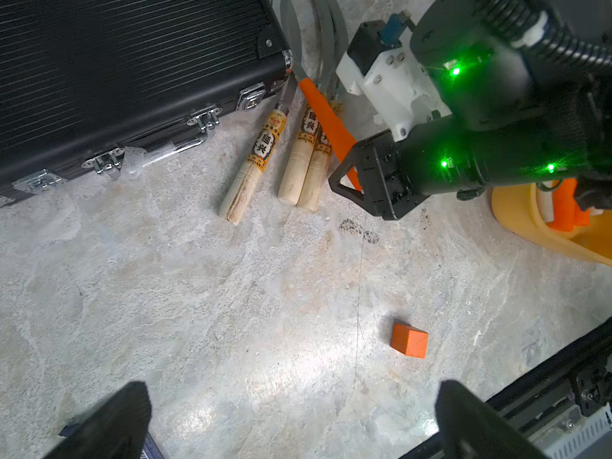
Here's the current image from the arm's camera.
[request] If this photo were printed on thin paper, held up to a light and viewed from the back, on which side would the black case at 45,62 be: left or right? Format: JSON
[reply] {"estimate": "right"}
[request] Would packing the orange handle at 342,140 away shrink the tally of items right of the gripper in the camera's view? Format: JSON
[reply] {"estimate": "yes"}
